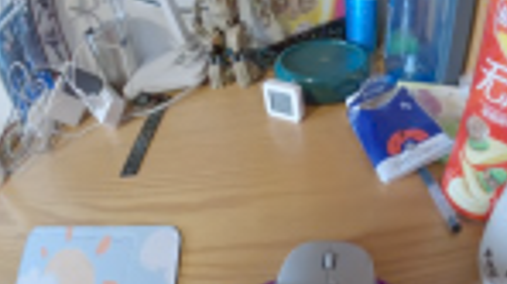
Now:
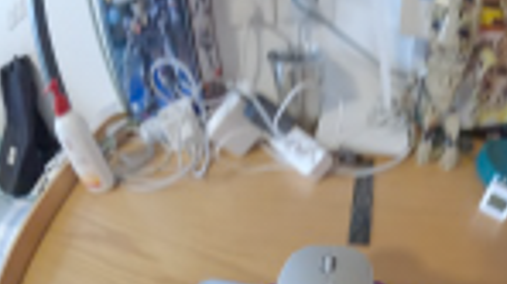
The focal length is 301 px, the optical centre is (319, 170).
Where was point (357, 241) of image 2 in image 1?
[128, 173]
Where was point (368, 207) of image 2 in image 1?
[149, 139]
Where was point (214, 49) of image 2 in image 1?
[61, 44]
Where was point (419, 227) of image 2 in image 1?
[189, 147]
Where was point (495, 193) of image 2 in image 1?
[270, 91]
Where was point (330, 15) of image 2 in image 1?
out of view
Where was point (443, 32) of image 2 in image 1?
out of view
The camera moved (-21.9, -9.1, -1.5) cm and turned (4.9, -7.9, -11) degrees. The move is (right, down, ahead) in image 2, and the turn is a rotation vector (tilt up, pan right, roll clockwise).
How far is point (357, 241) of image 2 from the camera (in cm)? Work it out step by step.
In image 1: (128, 173)
Lens distortion: too large to triangulate
Depth ≈ 33.7 cm
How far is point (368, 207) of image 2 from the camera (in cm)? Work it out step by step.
In image 1: (149, 139)
Lens distortion: too large to triangulate
Depth ≈ 37.6 cm
